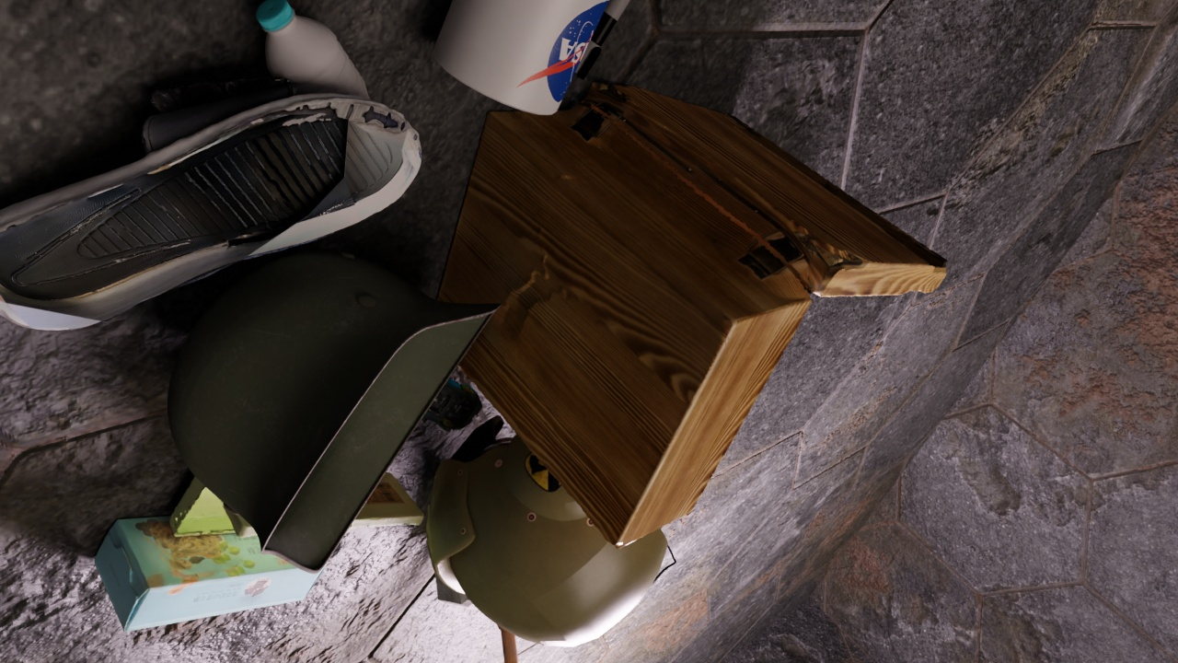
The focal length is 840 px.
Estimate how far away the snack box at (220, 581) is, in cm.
72.9
